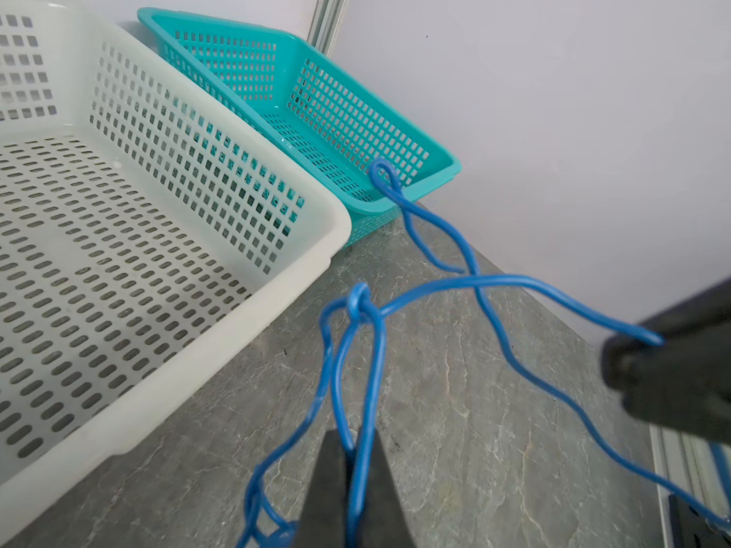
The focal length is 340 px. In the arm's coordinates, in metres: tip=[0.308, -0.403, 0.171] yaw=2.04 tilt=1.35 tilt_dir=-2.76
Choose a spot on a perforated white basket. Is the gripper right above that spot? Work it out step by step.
Perforated white basket: pixel (85, 222)
Going straight down, the gripper lands at: (340, 452)
Gap right in the picture: about -0.176 m
Gap up in the picture: about 0.196 m
Picture right, in the arm's axes = (cos(yaw), sin(yaw)) = (cos(2.04), sin(2.04)) = (-0.452, 0.892)
Picture up, in the arm's axes = (-sin(yaw), cos(yaw)) = (-0.892, -0.452)
Move = gap right * picture right + gap up * picture up = -0.176 * (-0.452, 0.892) + 0.196 * (-0.892, -0.452) = (-0.095, -0.246) m
Target = tip + move = (0.308, -0.403) + (-0.095, -0.246) = (0.213, -0.649) m
Distance to move = sqrt((-0.095)^2 + (-0.246)^2) = 0.264 m
Lined up (within 0.02 m)? 0.264 >= 0.02, so no
